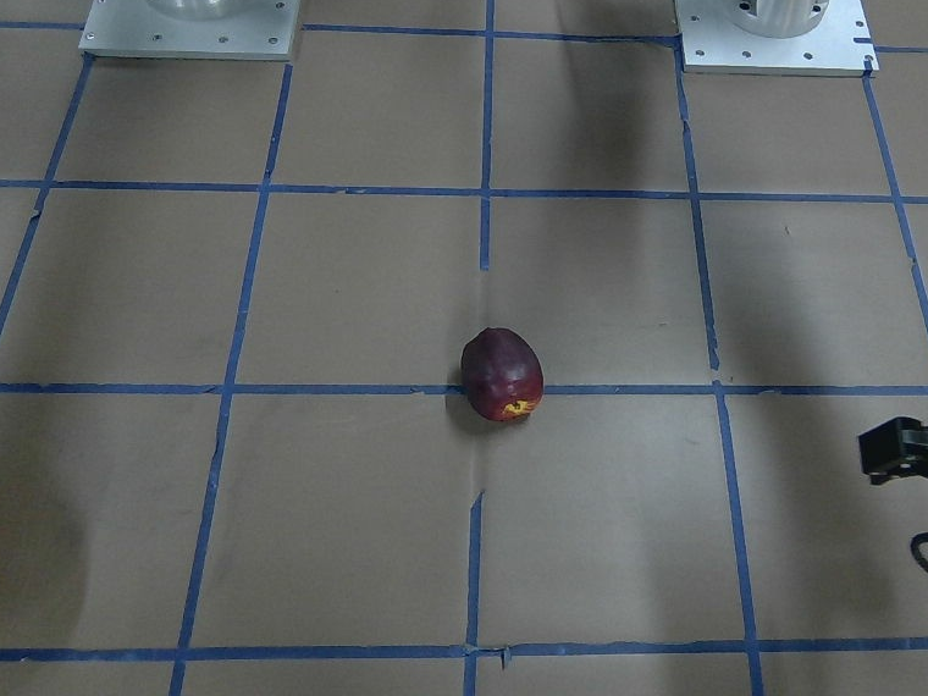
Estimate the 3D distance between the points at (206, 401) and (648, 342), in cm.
44.5
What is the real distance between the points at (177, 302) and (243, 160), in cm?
18.8
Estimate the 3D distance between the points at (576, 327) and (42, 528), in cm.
53.1
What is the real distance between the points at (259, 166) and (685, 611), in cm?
65.8
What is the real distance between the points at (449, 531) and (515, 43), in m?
0.614
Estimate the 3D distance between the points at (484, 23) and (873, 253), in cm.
55.7
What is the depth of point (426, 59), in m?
1.064
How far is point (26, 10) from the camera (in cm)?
108.0
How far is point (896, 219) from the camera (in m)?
0.980
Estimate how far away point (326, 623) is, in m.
0.740
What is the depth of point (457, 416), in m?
0.837
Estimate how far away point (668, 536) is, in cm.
79.0
